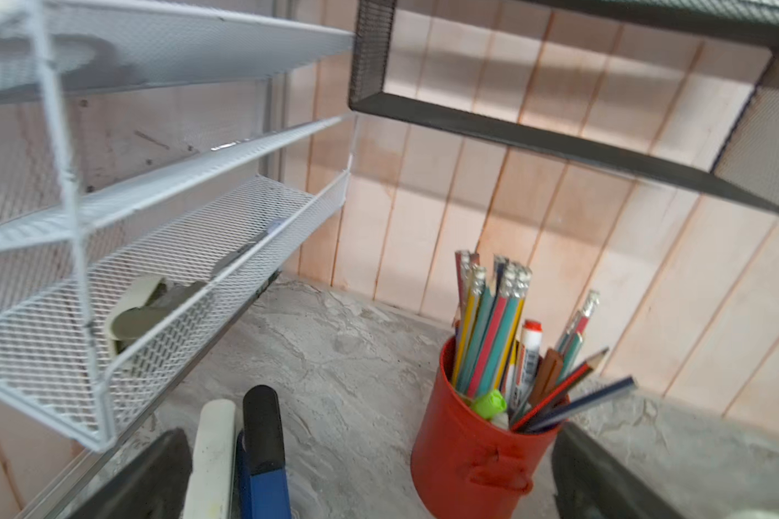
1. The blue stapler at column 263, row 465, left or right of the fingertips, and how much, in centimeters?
7.2 left
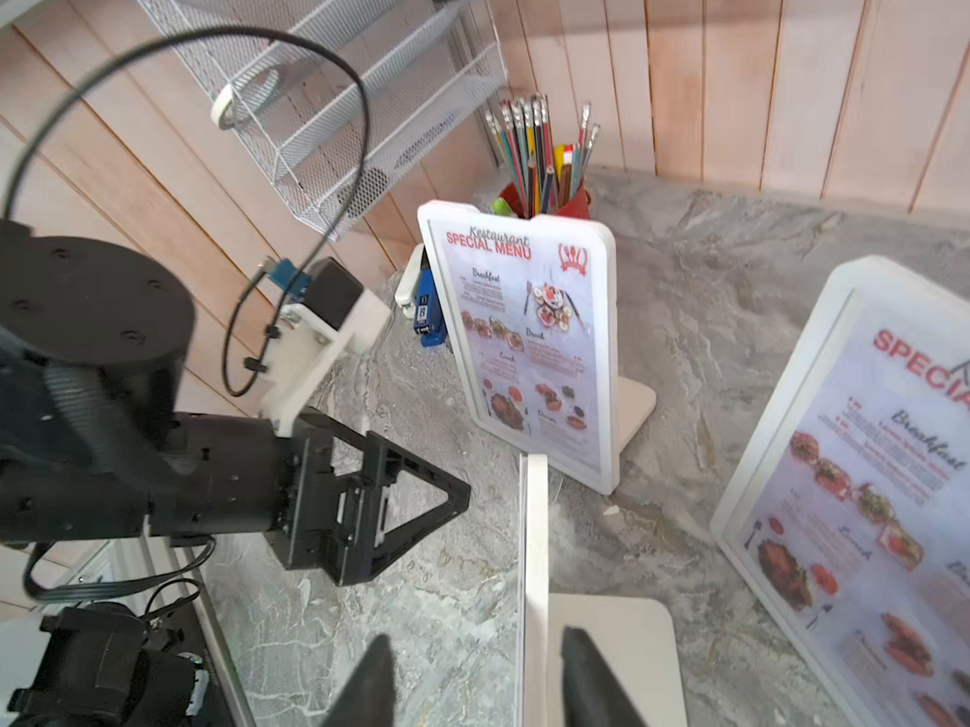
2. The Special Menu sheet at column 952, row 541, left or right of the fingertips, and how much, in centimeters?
18.7 right
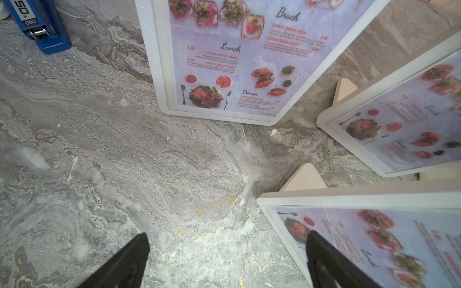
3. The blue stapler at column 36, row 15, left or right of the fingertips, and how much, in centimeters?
19.8 left
